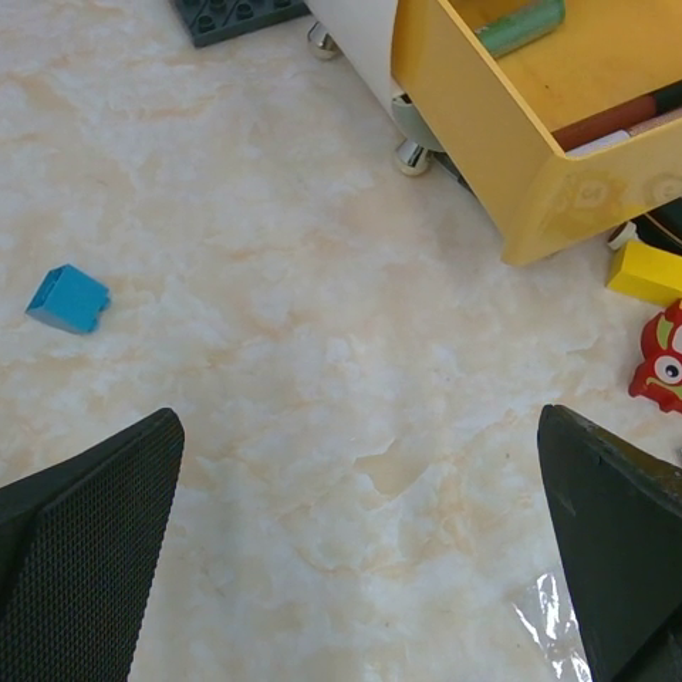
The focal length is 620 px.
Looking down the gripper's axis, the fingertips are behind the blue block at (71, 299) by 171 mm.
The yellow block at (657, 276) is positioned to the gripper's right.
Measured left/right from the fingertips, the blue block at (71, 299) sits 171 mm to the left.
The remaining forward travel before the fingers are even with the yellow block at (657, 276) is 198 mm.
